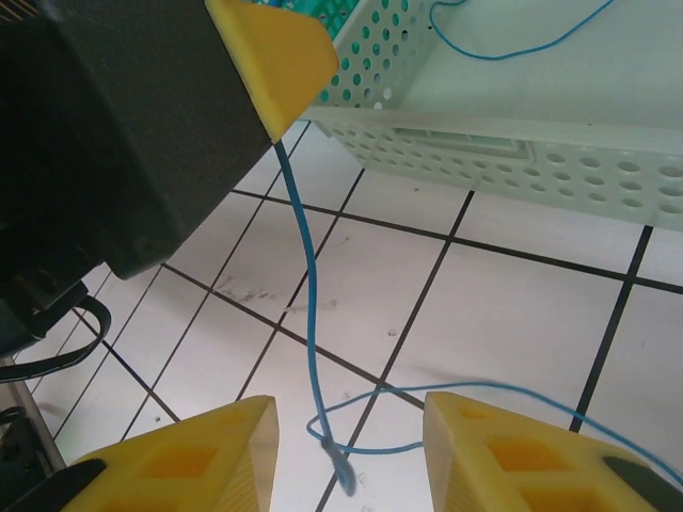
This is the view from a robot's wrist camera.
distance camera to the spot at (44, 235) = 9.2 cm
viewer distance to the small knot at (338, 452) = 24.1 cm
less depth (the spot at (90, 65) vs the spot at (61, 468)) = the spot at (90, 65)
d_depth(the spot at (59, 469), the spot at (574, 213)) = 14.4 cm
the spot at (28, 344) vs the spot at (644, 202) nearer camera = the spot at (28, 344)
